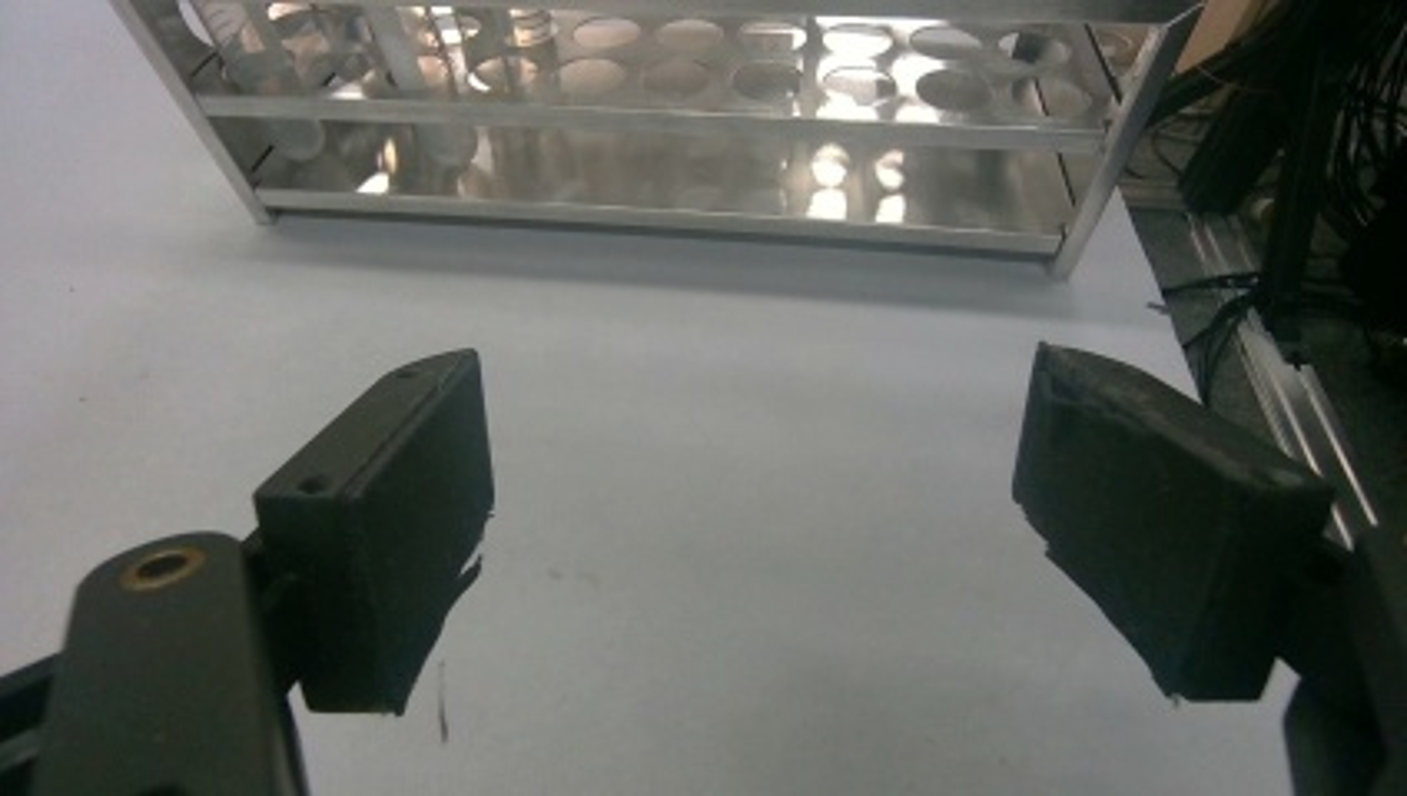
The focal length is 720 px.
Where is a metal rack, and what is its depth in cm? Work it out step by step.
Position in the image: (920, 124)
Opposite edges: (204, 137), (1133, 137)
Span in pixels = 1133 - 204 = 929 px
Actual span ≈ 24.0 cm
Distance from the camera = focal length · actual span / span in pixels = 720 · 24.0 / 929 = 18.6 cm
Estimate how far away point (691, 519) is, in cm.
15.4
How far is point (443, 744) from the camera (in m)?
0.128
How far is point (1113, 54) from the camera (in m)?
0.157
